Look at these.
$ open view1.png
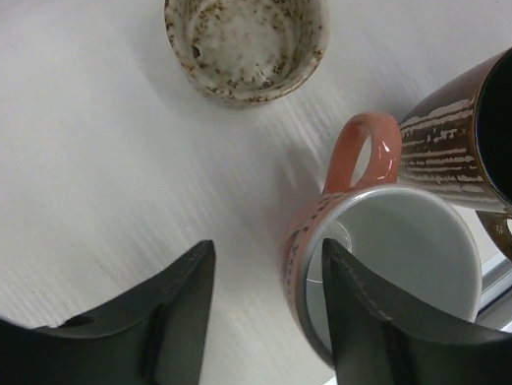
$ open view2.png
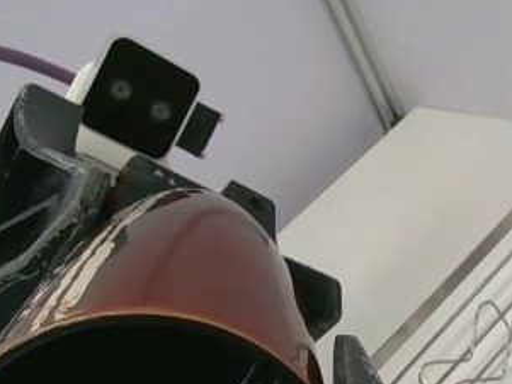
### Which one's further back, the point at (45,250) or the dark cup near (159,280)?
point at (45,250)

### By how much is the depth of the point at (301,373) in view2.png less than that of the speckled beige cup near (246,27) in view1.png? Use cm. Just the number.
9.0

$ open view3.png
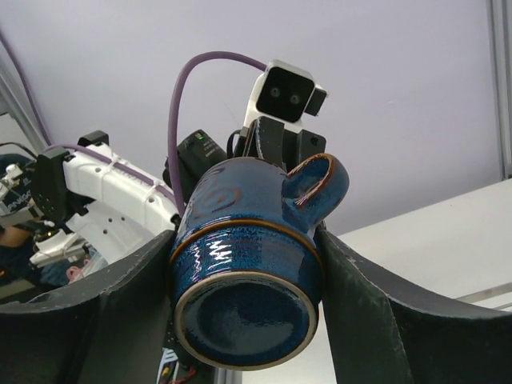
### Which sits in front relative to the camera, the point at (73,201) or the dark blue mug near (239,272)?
dark blue mug near (239,272)

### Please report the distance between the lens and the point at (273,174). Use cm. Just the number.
15.1

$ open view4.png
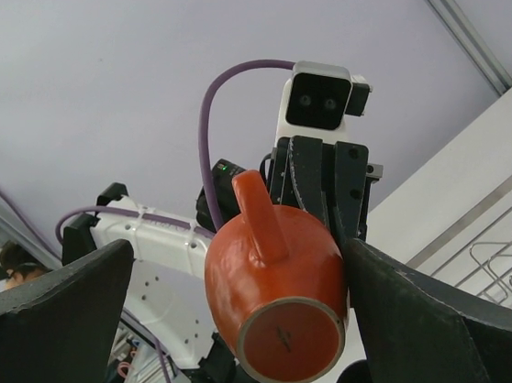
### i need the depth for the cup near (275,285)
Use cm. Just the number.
11.7

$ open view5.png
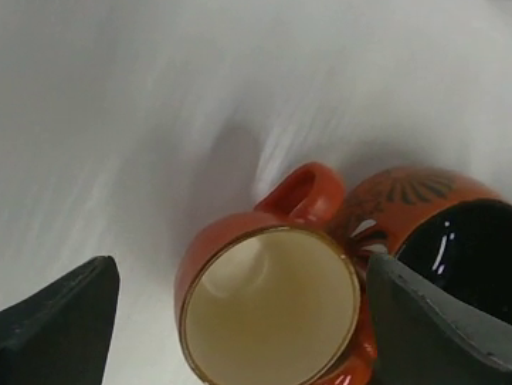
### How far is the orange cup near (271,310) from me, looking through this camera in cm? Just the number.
21.7

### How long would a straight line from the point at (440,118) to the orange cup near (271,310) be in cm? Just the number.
11.5

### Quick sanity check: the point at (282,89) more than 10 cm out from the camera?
Yes

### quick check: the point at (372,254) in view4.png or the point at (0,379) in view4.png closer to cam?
point at (0,379) in view4.png

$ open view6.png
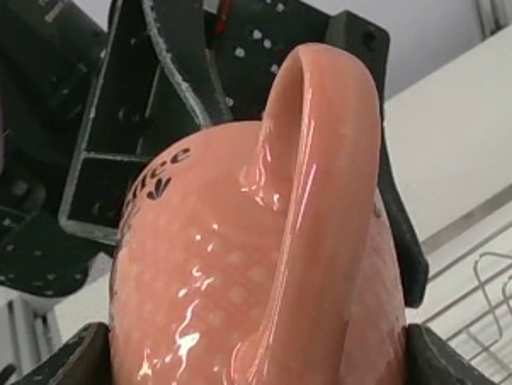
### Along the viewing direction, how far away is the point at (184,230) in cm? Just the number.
12.5

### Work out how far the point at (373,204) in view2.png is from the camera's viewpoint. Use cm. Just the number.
78.8

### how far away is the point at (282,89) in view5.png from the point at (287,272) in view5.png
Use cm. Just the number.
7.3

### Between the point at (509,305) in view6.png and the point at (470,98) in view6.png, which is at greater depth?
point at (470,98) in view6.png

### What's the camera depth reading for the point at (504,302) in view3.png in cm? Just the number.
45.6

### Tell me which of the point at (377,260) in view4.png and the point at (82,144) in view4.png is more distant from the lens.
point at (82,144) in view4.png

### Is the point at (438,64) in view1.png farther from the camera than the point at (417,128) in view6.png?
No

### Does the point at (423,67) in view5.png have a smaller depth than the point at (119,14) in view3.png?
Yes

